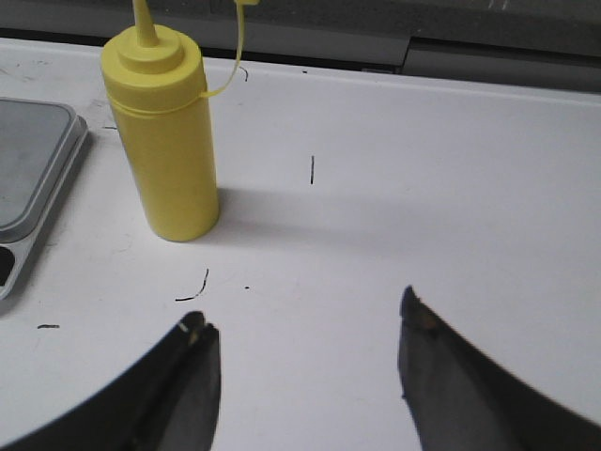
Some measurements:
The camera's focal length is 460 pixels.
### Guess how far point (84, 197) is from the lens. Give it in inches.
16.4 inches

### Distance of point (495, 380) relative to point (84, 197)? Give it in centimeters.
40.9 centimeters

